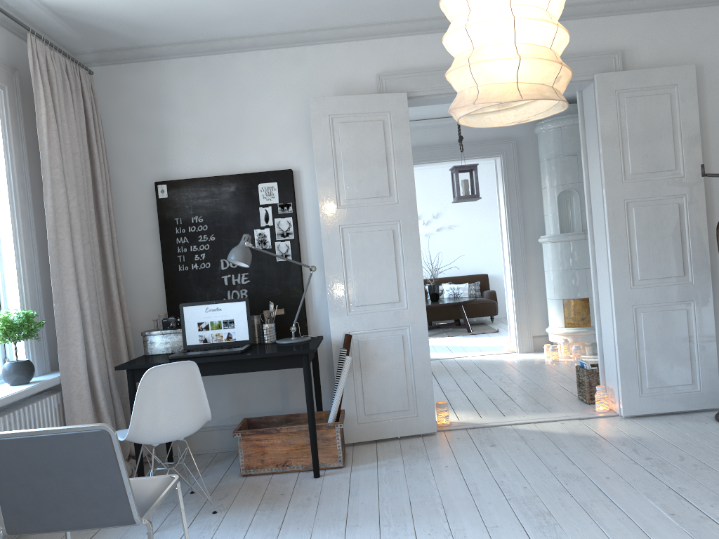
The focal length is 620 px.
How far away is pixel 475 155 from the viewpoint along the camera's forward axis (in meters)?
7.25

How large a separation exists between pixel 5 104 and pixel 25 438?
7.60 ft

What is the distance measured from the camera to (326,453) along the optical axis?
3.76 metres

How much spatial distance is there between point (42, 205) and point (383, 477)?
8.59 ft

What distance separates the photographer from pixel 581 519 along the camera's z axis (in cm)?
277

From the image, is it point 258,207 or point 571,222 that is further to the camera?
point 571,222

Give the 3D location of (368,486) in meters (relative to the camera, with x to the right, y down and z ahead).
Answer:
(0.05, 1.13, 3.42)

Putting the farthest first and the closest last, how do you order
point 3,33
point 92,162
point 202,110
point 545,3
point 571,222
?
1. point 571,222
2. point 202,110
3. point 92,162
4. point 3,33
5. point 545,3

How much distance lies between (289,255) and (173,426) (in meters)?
1.54

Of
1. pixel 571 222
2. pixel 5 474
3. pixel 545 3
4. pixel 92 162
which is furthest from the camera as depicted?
pixel 571 222

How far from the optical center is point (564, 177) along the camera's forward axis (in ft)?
22.2

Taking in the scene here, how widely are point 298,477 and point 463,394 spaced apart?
2182 mm

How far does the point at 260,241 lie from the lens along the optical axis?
427cm

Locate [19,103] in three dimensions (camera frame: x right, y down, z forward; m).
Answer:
(-1.97, -1.03, 3.60)

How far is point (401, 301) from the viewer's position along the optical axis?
4.24 m

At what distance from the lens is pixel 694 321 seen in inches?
166

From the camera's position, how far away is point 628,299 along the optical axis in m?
4.22

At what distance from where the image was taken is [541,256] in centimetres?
732

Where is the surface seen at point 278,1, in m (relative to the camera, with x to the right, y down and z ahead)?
(-0.48, -1.66, 3.71)

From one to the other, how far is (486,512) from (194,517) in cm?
147

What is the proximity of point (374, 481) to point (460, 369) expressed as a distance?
3306 millimetres

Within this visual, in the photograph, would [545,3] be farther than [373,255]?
No
